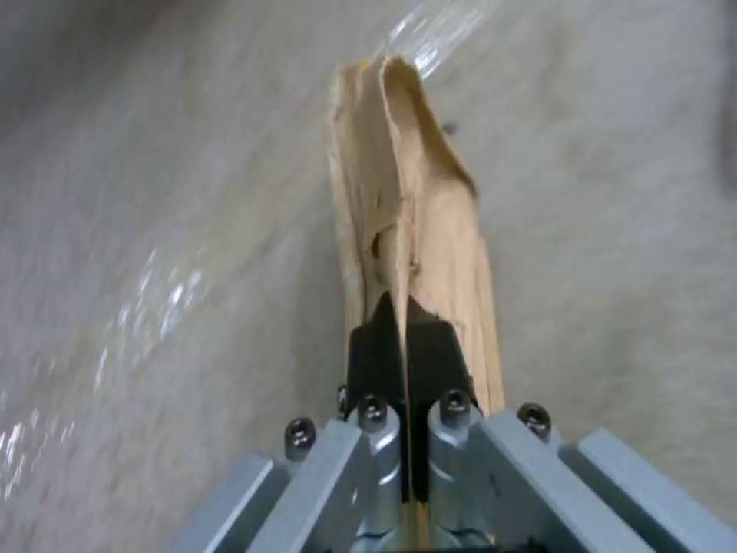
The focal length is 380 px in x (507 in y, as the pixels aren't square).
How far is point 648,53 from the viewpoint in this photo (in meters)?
0.233

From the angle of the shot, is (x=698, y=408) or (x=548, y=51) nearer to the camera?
(x=698, y=408)

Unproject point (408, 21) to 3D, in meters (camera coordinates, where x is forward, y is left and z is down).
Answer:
(0.264, -0.028, -0.132)

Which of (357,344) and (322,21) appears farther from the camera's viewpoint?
(322,21)

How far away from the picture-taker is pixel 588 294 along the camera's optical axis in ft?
0.618

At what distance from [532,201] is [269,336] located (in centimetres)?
15.3

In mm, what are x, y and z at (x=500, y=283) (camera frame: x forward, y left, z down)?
(195, -68, 4)

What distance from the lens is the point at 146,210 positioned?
0.236 metres

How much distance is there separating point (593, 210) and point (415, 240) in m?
0.117

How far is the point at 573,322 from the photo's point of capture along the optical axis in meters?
0.185

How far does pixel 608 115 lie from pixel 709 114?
5.3 cm

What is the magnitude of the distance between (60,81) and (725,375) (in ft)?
1.436

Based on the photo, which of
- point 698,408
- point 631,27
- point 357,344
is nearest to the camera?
point 357,344

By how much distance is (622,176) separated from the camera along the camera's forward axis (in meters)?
0.208

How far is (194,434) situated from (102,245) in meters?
0.115

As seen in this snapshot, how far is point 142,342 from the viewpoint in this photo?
0.206 meters

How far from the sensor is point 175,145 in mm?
251

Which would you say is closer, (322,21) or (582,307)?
(582,307)

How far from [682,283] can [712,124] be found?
81 millimetres

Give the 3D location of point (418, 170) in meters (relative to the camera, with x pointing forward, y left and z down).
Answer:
(0.161, -0.022, -0.032)

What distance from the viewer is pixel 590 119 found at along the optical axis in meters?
0.222

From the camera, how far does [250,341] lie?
0.199 m

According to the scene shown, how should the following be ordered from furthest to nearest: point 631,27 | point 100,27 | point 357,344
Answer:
point 100,27
point 631,27
point 357,344
